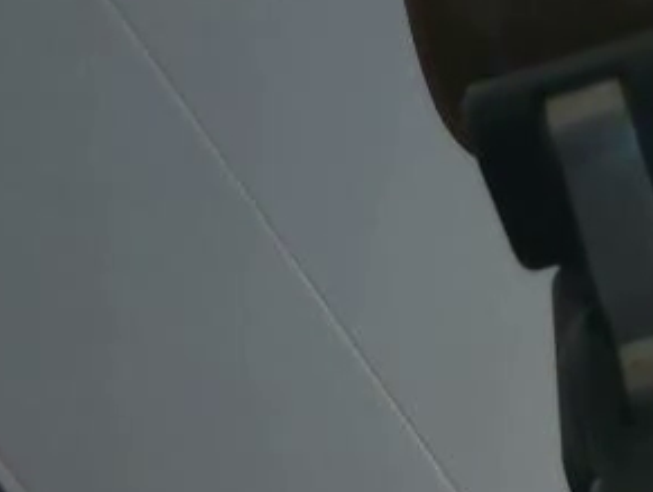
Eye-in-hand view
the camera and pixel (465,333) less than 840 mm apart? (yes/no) no
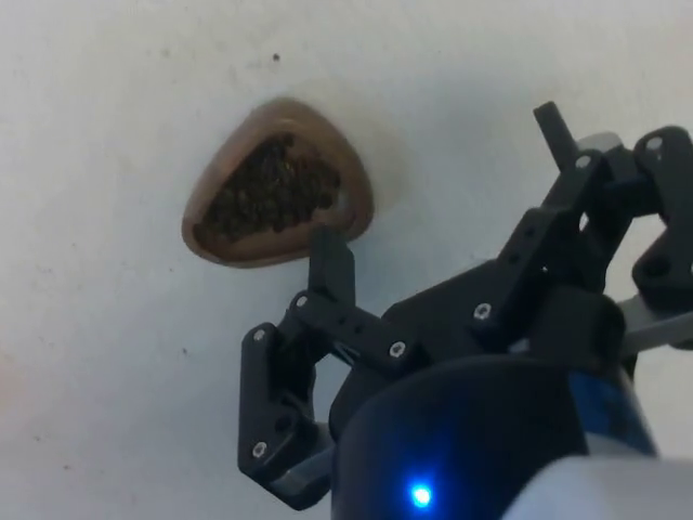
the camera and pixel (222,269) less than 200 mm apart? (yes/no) no
